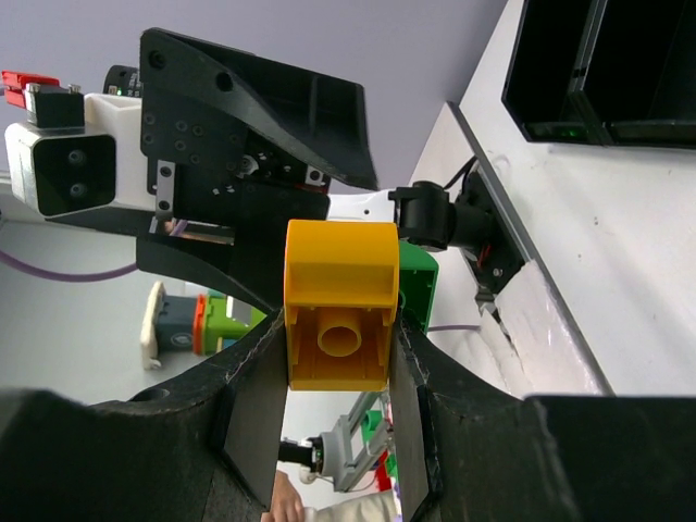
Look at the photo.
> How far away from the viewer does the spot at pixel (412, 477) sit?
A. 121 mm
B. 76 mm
B
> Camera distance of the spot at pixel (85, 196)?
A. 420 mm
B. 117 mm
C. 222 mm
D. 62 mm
C
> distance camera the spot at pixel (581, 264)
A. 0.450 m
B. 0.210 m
A
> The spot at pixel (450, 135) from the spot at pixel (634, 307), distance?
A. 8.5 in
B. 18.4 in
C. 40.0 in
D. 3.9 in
B
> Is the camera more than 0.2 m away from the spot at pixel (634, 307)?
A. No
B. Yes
B
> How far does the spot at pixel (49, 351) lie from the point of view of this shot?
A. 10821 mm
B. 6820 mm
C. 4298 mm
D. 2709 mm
D
